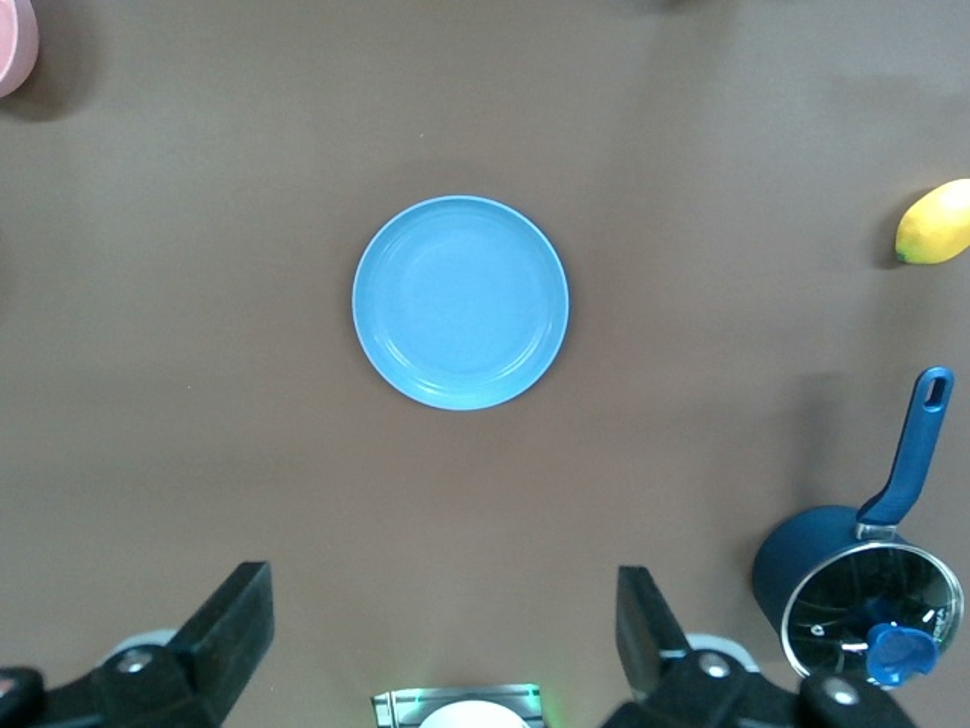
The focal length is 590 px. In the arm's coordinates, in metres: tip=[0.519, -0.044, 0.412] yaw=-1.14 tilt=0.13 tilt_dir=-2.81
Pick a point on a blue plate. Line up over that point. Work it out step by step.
Blue plate: at (459, 284)
Where the gripper would land: (478, 326)
Gap right in the image ≈ -0.016 m
Gap up in the image ≈ 0.040 m
Image right, in the arm's axes = (cos(yaw), sin(yaw)) = (cos(-1.14), sin(-1.14)) = (0.418, -0.909)
Image up, in the arm's axes = (-sin(yaw), cos(yaw)) = (0.909, 0.418)
Move = gap right × image right + gap up × image up = -0.016 × (0.418, -0.909) + 0.040 × (0.909, 0.418) = (0.030, 0.031) m
New position = tip + move = (0.519, -0.044) + (0.030, 0.031) = (0.549, -0.013) m
Length of the move = √(0.030² + 0.031²) = 0.043 m
Lined up already (within 0.02 m)? 0.043 ≥ 0.02, so no
